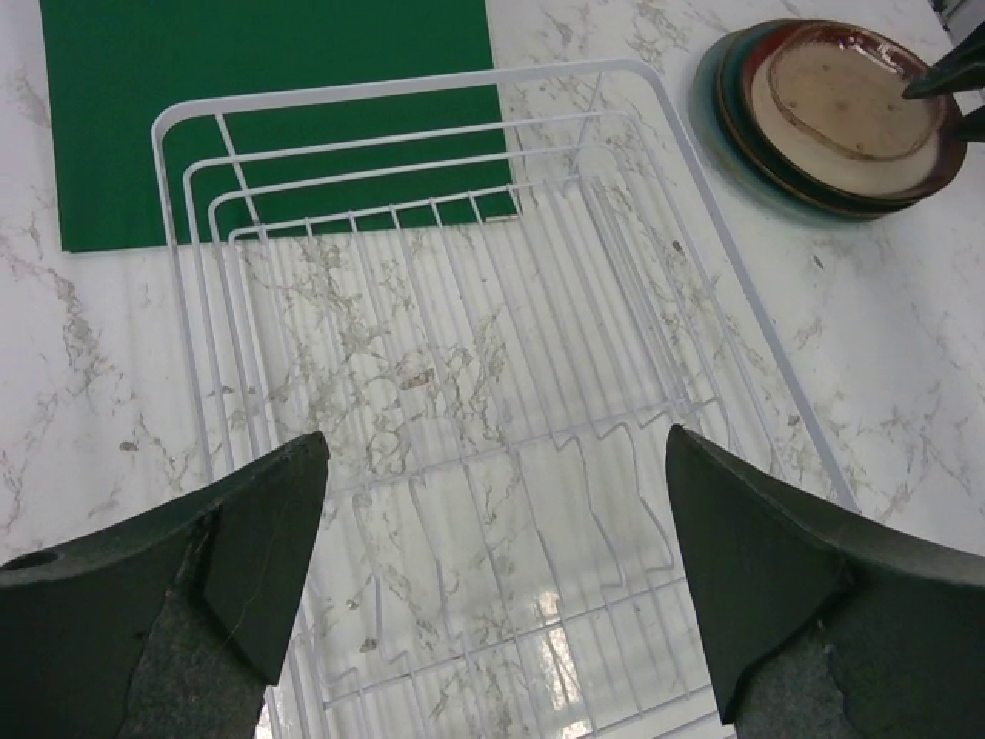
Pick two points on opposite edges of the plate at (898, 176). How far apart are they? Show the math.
Physical span ≈ 20.1 cm
Opposite edges: (771, 29), (933, 192)
Span in pixels = √((933 − 771)² + (192 − 29)²) = 230 px
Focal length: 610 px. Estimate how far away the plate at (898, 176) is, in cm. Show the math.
Depth = focal length × physical span ÷ span in pixels = 610 × 20.1 ÷ 230 = 53.3 cm
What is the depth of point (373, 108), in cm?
45.0
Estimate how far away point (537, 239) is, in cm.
46.9
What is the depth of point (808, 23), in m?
0.55
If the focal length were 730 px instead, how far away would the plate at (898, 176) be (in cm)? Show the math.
Depth = focal length × physical span ÷ span in pixels = 730 × 20.1 ÷ 230 = 63.8 cm
